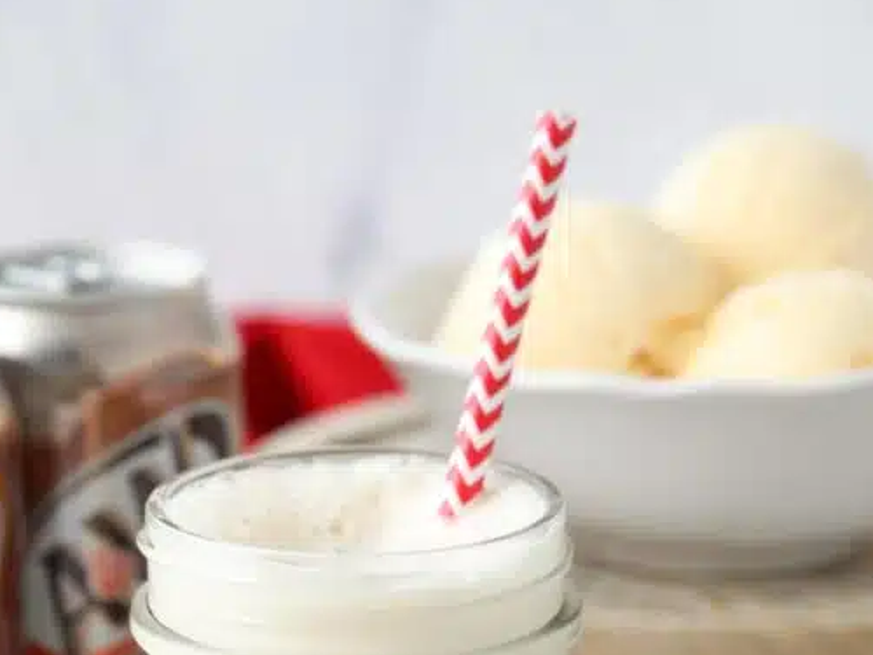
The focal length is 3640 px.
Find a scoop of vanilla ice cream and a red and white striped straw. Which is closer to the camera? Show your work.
Scoop of vanilla ice cream: pixel (594, 296), depth ≈ 72.8 cm
Red and white striped straw: pixel (505, 313), depth ≈ 57.8 cm
Comparison: 57.8 < 72.8
Closer to the camera: red and white striped straw
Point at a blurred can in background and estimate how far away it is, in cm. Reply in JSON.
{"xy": [91, 486], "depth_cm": 68.6}
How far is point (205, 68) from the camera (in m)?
0.971
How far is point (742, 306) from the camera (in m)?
0.730
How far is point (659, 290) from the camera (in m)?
0.730
